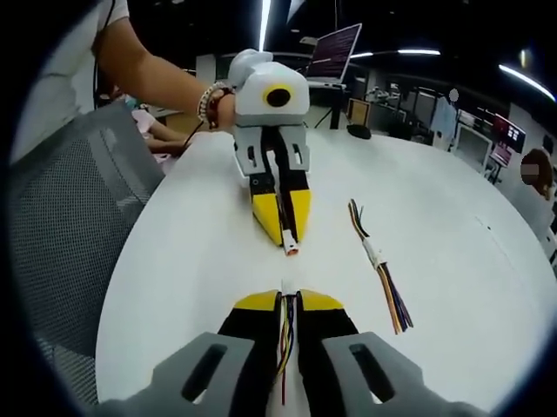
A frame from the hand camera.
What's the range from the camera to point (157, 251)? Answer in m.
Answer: 0.151 metres
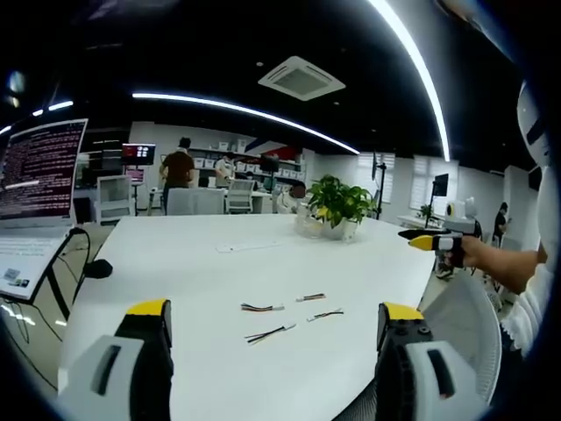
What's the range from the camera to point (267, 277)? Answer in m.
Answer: 0.495 metres
